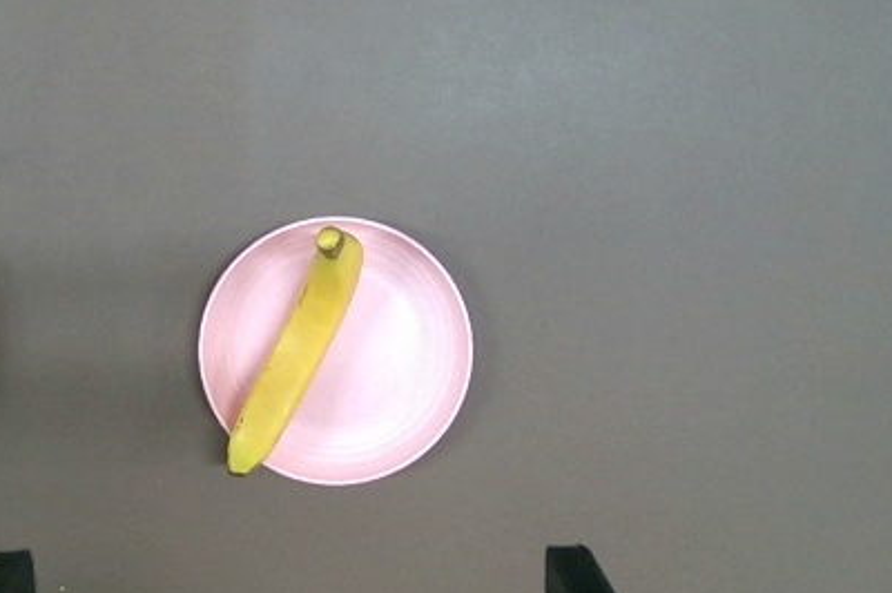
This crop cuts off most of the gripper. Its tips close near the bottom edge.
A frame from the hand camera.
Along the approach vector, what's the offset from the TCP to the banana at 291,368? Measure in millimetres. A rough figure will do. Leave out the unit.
427
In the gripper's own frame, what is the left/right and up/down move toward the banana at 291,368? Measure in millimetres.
25 to the left, 71 down
